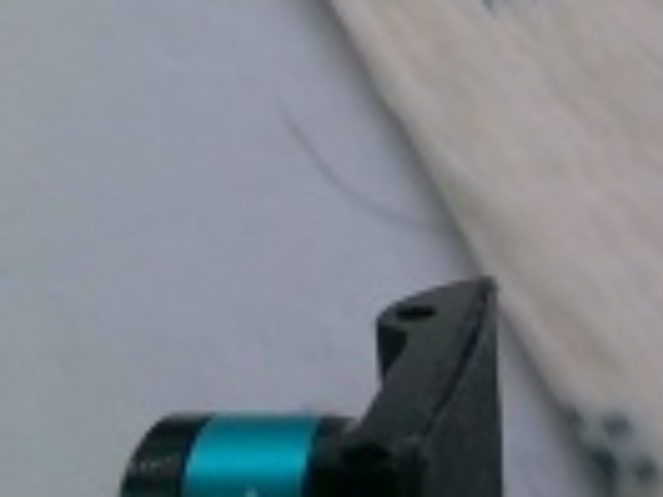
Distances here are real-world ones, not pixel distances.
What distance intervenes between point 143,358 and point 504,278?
0.047 metres

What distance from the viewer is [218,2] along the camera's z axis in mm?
190

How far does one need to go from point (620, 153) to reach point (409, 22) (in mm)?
43

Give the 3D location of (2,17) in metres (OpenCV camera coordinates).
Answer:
(-0.049, -0.036, 0.191)

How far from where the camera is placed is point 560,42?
0.179 metres

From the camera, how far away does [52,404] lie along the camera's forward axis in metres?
0.144

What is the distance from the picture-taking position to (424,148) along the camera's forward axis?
6.54 inches

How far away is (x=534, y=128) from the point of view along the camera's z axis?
0.549 feet

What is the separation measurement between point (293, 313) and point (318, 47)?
0.172 feet

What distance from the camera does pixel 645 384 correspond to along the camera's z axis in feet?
0.448

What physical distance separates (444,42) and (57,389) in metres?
0.080

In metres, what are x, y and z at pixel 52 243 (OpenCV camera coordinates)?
(-0.036, 0.000, 0.161)

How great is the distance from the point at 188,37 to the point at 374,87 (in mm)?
31

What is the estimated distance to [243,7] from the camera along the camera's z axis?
0.622 ft

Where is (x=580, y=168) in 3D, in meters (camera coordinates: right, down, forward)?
(0.037, -0.012, 0.161)

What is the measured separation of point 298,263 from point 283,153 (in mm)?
21

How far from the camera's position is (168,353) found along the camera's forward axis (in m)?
0.147

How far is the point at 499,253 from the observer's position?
15.2 centimetres
